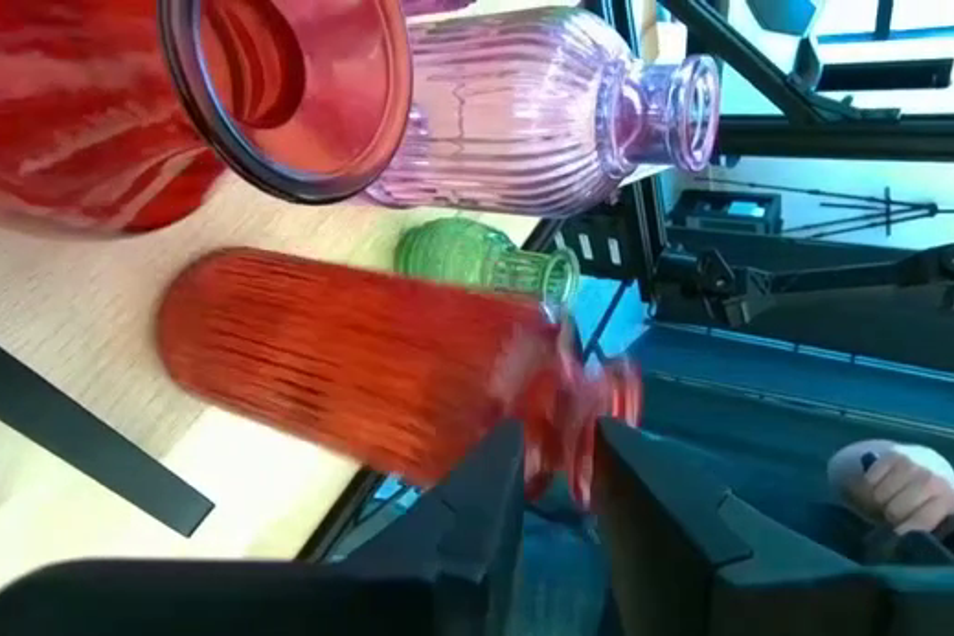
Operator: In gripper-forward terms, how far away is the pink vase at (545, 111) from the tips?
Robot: It's 8.4 cm.
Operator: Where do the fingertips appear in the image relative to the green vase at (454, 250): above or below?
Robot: In the image, the fingertips are below the green vase at (454, 250).
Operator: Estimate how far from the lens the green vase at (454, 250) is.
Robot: About 43.7 cm from the camera.
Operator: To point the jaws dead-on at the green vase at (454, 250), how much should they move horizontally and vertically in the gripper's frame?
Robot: Move 4.5 cm to the left and 3.4 cm down.
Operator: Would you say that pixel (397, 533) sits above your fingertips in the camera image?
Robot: No.
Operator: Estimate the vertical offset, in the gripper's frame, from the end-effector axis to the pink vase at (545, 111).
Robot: Target offset 5.8 cm up.
